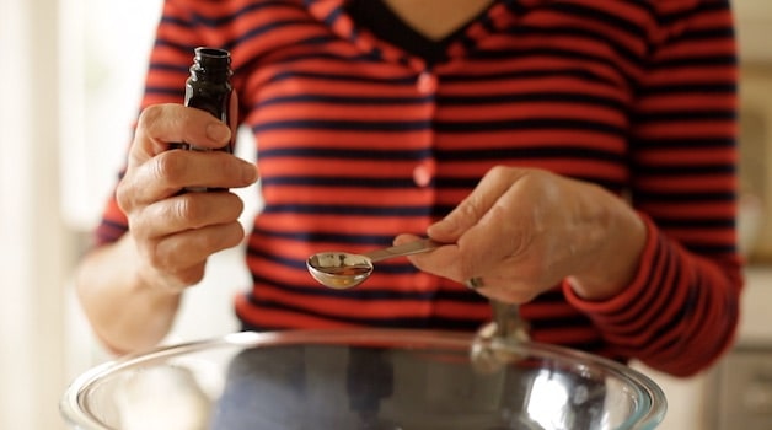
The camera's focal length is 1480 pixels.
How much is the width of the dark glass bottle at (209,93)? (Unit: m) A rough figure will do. My estimate is 0.03 m.
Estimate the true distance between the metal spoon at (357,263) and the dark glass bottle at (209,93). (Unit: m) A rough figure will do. roughly 0.15 m
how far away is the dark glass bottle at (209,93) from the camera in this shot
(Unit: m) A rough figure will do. The dark glass bottle at (209,93) sits about 0.92 m away.
